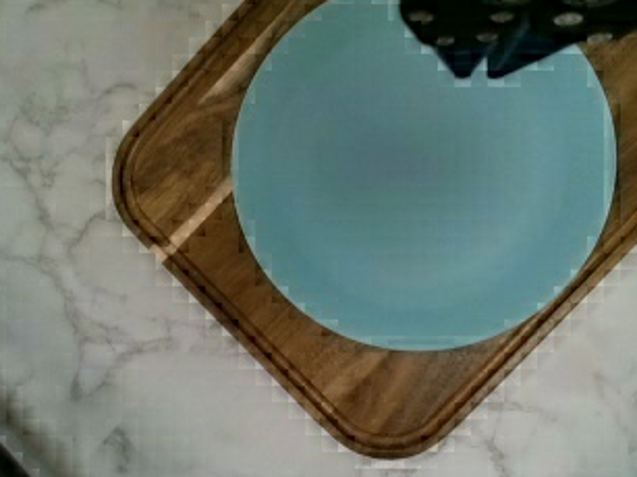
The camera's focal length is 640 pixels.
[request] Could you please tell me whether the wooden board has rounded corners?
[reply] Yes, it does.
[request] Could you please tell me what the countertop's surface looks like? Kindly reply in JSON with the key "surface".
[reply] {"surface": "white marble-look with grey veins"}
[request] how far away is the surface at (75,46) from the camera in this shot
Reply in plain English.
[reply] The z-distance from the camera to the surface at (75,46) is 52.0 cm.
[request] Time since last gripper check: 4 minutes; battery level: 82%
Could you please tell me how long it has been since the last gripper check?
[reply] 4 minutes
[request] How far does the camera sit from the light blue plate at (426,183)? Reply in plain English.
[reply] The distance between the lens and the light blue plate at (426,183) is 43.7 cm.
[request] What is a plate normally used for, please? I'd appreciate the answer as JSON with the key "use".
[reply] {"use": "holding and serving food"}
